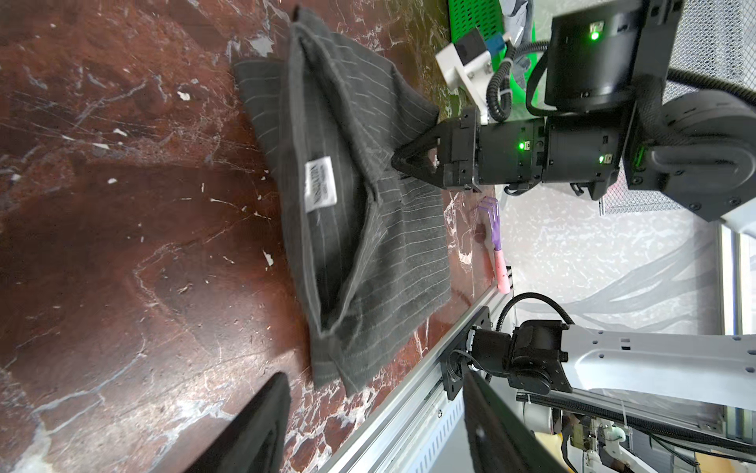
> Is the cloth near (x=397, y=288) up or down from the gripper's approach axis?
down
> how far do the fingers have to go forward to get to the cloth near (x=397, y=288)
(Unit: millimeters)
166 mm
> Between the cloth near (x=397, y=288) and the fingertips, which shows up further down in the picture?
the fingertips
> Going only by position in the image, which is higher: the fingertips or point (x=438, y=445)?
the fingertips
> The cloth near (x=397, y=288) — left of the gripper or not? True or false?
false
